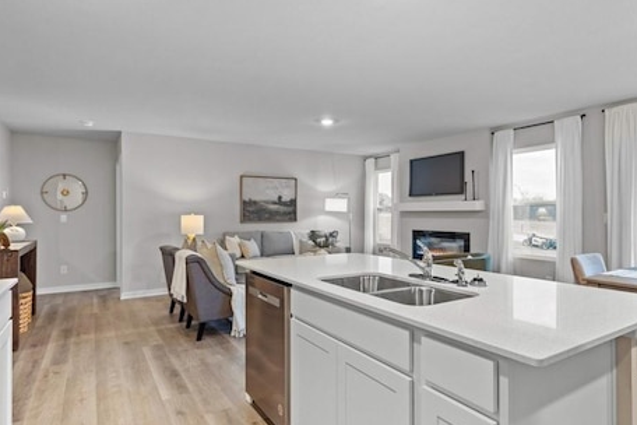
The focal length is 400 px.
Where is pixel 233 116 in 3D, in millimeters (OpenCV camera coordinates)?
(-988, -1140, 4843)

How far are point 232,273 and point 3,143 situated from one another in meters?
3.77

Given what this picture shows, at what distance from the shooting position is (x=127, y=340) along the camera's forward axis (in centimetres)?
397

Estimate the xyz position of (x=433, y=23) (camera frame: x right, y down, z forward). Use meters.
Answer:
(0.70, -1.15, 2.38)

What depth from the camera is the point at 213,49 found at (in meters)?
2.87

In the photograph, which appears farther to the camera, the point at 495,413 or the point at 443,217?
the point at 443,217

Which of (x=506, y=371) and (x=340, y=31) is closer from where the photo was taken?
(x=506, y=371)

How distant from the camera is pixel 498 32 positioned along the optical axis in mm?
2490

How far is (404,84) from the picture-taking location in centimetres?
357

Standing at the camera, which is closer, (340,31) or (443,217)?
(340,31)

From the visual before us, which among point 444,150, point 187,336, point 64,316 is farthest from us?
point 444,150

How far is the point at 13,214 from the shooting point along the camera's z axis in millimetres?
5047

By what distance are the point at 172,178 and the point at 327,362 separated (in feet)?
16.7

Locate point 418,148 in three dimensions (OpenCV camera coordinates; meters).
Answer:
(1.69, -1.07, 6.61)

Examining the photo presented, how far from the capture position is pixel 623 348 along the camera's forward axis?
1.24 metres

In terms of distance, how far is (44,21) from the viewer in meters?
2.48

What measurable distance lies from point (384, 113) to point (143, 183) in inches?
142

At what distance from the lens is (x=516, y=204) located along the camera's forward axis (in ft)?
17.0

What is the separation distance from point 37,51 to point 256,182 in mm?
4109

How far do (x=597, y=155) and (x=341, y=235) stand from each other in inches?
184

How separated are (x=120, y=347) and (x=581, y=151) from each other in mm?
5167

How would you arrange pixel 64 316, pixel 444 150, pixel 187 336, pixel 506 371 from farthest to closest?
pixel 444 150 → pixel 64 316 → pixel 187 336 → pixel 506 371

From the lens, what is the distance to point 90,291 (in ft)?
20.9
